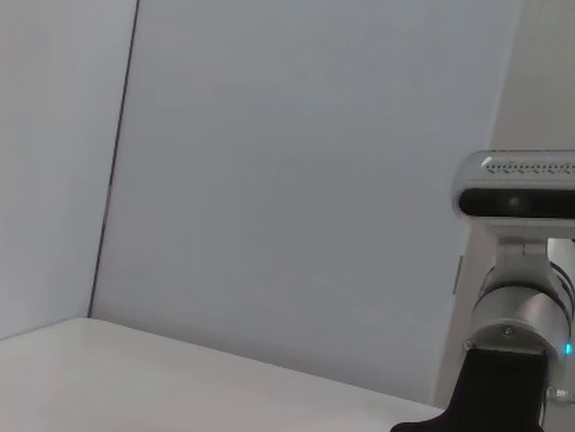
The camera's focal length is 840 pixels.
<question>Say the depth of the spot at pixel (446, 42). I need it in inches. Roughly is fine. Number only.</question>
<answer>35</answer>
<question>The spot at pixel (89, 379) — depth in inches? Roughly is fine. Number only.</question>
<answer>30</answer>
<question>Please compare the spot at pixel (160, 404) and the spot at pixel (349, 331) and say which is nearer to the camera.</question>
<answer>spot at pixel (160, 404)</answer>
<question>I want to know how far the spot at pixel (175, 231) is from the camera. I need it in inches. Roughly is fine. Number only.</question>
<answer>37</answer>
